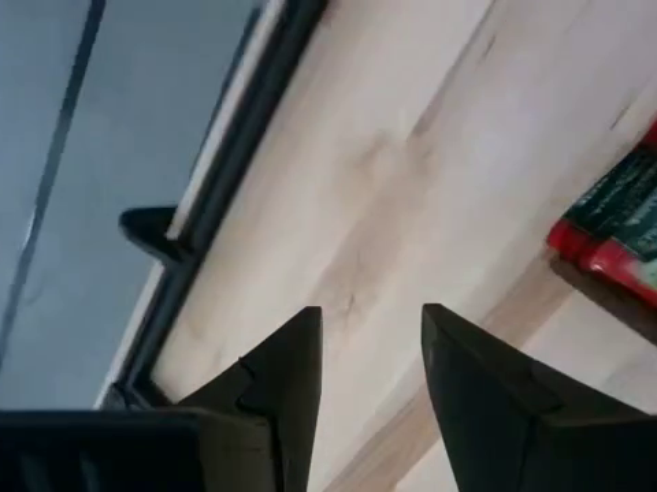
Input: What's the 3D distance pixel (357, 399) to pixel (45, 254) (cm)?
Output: Roughly 209 cm in a straight line.
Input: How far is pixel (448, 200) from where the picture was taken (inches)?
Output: That's 11 in.
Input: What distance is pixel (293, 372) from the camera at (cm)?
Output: Maybe 7 cm.
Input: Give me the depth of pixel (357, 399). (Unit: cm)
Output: Around 32 cm.
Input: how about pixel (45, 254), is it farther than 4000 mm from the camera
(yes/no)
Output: No.
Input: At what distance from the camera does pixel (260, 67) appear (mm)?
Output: Pixel (260, 67) sits about 305 mm away.
